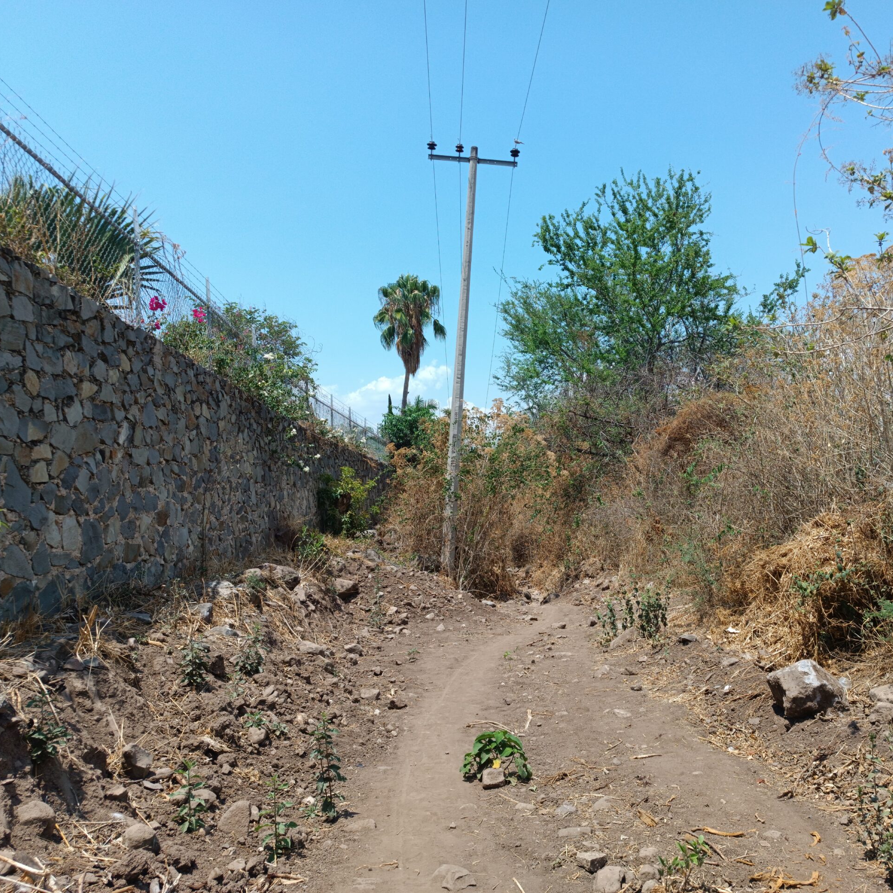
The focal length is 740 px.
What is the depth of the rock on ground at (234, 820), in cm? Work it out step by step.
Edges: (236, 801), (236, 839)
True span: about 21.1 cm
Apparent span = 839 - 801 = 38 px
Depth = focal length * true span / apparent span = 740 * 21.1 / 38 = 410.9 cm
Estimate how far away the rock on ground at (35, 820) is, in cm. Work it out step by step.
Edges: (15, 817), (56, 817)
True span: about 18.2 cm
Apparent span = 56 - 15 = 41 px
Depth = focal length * true span / apparent span = 740 * 18.2 / 41 = 328.5 cm
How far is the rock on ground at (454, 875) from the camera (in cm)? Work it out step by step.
Edges: (433, 873), (476, 883)
True span: about 22.0 cm
Apparent span = sqrt((476 - 433)^2 + (883 - 873)^2) = 44 px
Depth = focal length * true span / apparent span = 740 * 22.0 / 44 = 370.0 cm
